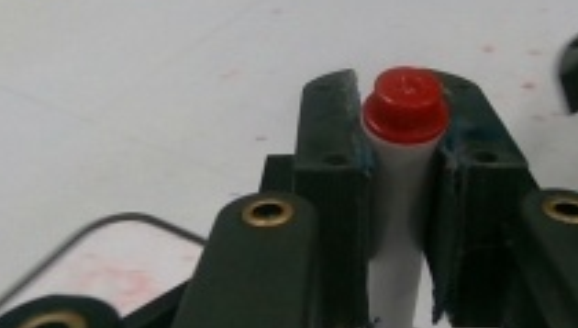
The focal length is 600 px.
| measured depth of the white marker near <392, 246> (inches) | 3.8 |
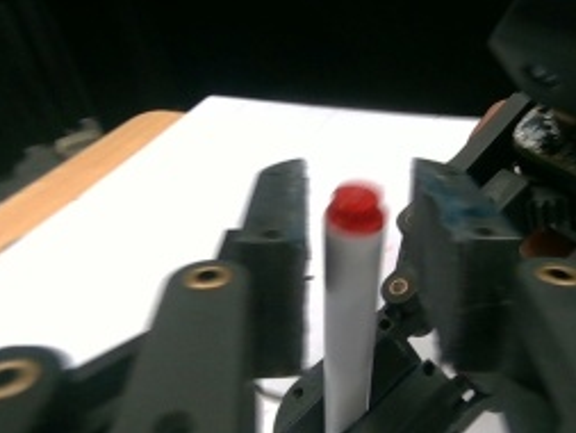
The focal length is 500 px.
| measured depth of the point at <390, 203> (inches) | 13.9 |
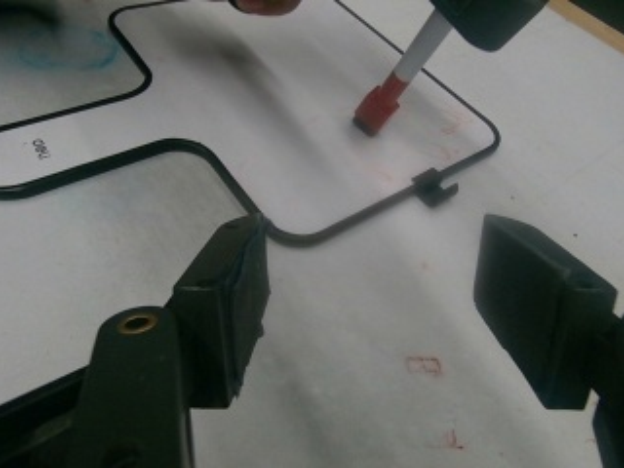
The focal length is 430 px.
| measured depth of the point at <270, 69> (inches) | 10.0 |
